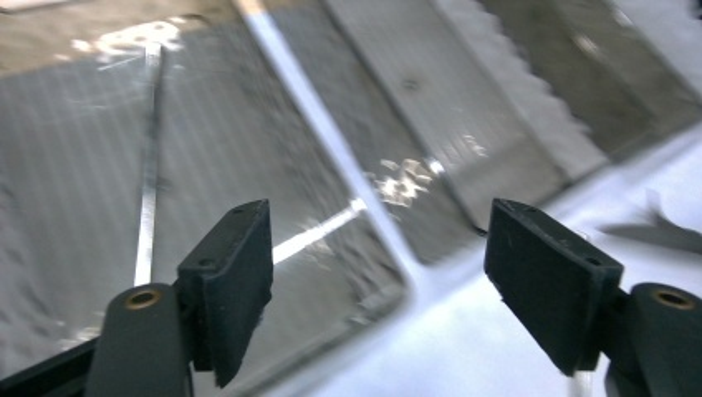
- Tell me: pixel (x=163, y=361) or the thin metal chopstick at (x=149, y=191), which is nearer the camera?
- Pixel (x=163, y=361) is closest.
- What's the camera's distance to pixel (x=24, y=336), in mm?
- Somewhere near 180 mm.
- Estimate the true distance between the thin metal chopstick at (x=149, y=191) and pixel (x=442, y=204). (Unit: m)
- About 0.192 m apart.
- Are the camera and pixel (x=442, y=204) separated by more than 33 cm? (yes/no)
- no
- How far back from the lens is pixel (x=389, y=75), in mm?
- Maybe 290 mm.
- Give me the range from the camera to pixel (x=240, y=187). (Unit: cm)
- Approximately 23.2 cm.
